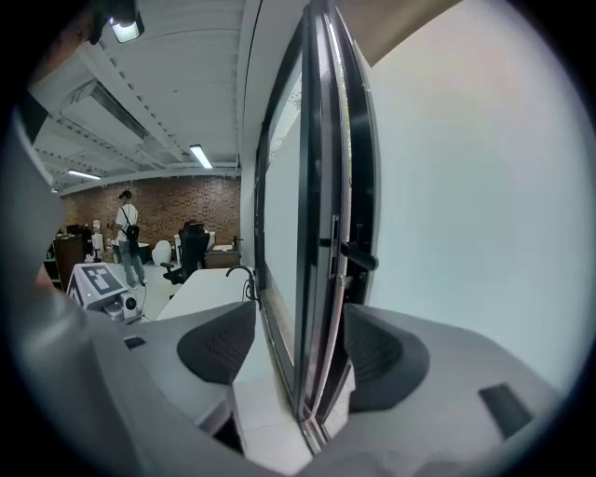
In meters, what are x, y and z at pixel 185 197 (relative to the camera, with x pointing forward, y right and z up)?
(3.069, -3.066, 1.030)

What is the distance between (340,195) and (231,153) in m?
3.099

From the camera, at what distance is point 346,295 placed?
0.325 m

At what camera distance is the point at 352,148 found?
288mm

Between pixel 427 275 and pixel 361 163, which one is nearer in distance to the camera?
pixel 427 275

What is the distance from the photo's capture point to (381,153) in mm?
236

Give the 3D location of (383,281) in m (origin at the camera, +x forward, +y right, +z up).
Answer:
(0.244, 0.163, -0.091)

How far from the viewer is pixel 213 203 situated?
10.766 ft

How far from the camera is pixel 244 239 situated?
8.650 feet

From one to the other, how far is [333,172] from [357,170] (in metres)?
0.056

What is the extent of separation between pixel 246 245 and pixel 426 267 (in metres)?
2.790

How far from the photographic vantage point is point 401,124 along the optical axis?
0.182m

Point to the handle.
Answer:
(359, 257)

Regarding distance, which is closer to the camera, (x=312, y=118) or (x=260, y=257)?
(x=312, y=118)

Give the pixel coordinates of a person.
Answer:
(127, 233)

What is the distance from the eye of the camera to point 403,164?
196mm

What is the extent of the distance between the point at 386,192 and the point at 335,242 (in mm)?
157

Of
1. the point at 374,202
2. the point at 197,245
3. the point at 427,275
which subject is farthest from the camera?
the point at 197,245

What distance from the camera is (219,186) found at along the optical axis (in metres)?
3.232
